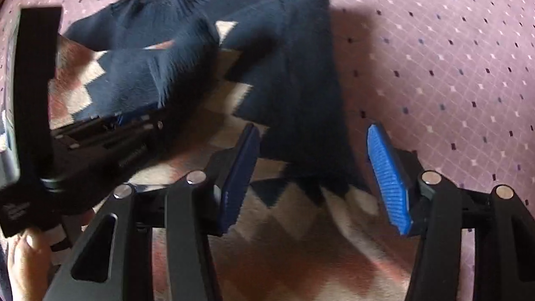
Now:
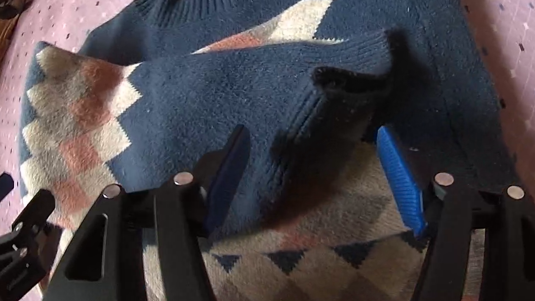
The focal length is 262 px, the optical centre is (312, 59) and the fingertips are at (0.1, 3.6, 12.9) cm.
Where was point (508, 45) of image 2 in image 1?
[382, 71]
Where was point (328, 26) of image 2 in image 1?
[228, 40]
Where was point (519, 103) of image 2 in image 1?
[382, 116]
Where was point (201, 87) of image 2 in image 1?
[143, 69]
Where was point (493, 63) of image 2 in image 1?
[361, 83]
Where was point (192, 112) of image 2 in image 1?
[134, 84]
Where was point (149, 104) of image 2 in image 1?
[108, 77]
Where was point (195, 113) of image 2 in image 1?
[137, 84]
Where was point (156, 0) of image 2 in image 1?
[125, 7]
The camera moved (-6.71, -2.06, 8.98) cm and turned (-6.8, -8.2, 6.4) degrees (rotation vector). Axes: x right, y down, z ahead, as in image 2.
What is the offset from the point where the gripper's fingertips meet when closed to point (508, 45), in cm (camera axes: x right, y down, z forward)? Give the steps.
Match in image 1: (382, 71)
Lens distortion: too large to triangulate
Estimated depth: about 20.4 cm
Right of the camera: about 19.3 cm
Down from the camera: about -1.4 cm
From the fingertips = (right, down, depth) - fingertips = (19.3, -1.4, 20.4) - (0.1, 3.6, 12.9) = (19.2, -5.0, 7.5) cm
Is that point where the fingertips would close? no
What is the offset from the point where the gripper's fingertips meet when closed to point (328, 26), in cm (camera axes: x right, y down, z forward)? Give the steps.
Match in image 1: (228, 40)
Lens distortion: too large to triangulate
Estimated depth: about 19.0 cm
Right of the camera = (x - centre x) * depth / focal length = (328 - 312) * 19.0 / 262 = 1.2 cm
Down from the camera = (y - centre y) * depth / focal length = (26 - 59) * 19.0 / 262 = -2.4 cm
From the fingertips = (right, down, depth) - fingertips = (1.2, -2.4, 19.0) - (0.1, 3.6, 12.9) = (1.1, -6.0, 6.1) cm
Is that point where the fingertips would close? no
